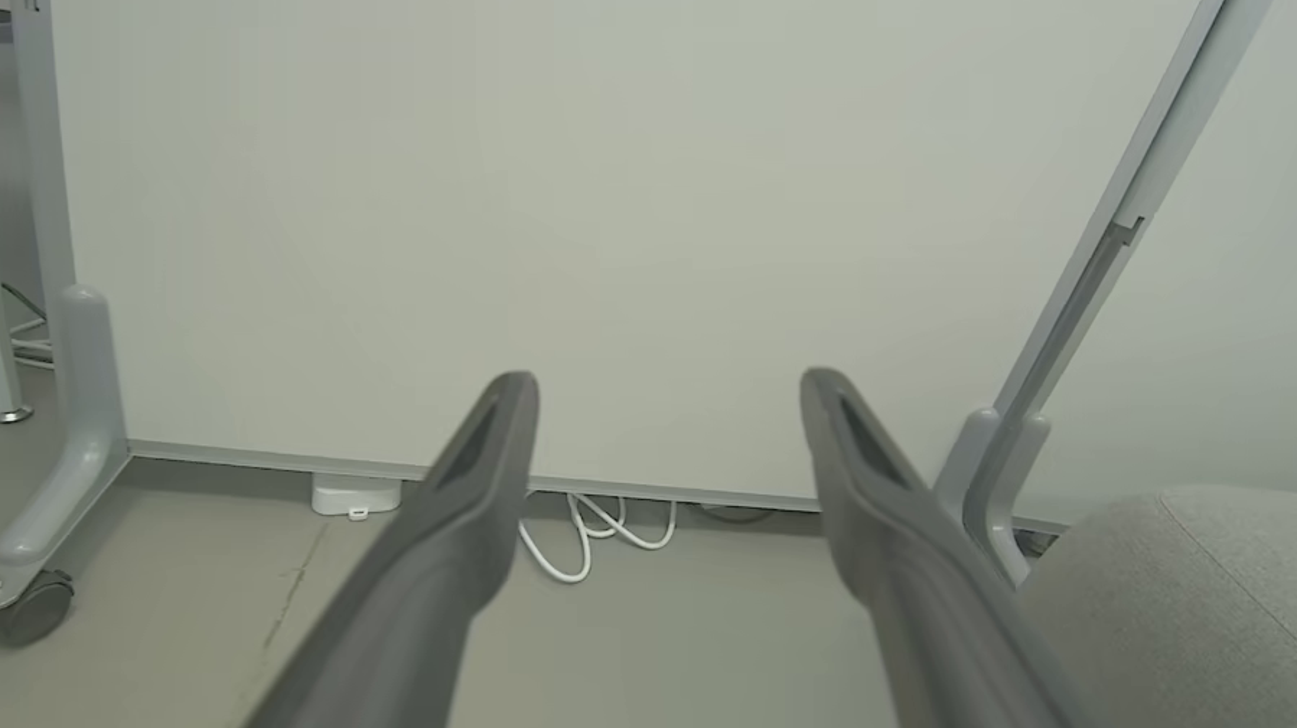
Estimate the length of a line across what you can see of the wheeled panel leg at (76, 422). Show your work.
Real size ≈ 24.6 cm
Edge pixels: (23, 596), (108, 319)
Size in pixels = √((108 - 23)² + (596 - 319)²) = 290 px
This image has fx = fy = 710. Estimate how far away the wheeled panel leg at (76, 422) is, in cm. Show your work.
Distance = focal length × real size / size in pixels = 710 × 24.6 / 290 = 60.2 cm
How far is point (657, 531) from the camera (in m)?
0.883
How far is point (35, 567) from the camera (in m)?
0.563
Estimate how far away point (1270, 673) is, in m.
0.436
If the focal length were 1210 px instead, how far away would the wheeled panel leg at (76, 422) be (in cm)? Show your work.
Distance = focal length × real size / size in pixels = 1210 × 24.6 / 290 = 102.6 cm
